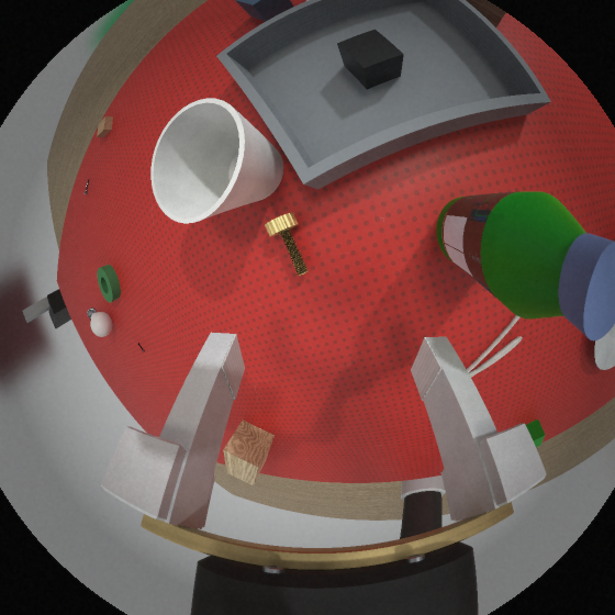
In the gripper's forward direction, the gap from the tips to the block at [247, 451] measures 1.4 in.
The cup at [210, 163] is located 6.6 in from the end effector's fingertips.
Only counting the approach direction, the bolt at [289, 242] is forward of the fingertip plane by 3.4 in.
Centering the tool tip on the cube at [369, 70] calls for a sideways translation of 1.0 in right.
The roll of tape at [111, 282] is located 15.1 in from the end effector's fingertips.
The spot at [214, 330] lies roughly 7.4 in from the fingertips.
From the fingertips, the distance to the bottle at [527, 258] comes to 3.7 in.
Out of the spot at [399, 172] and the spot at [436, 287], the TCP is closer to the spot at [436, 287].
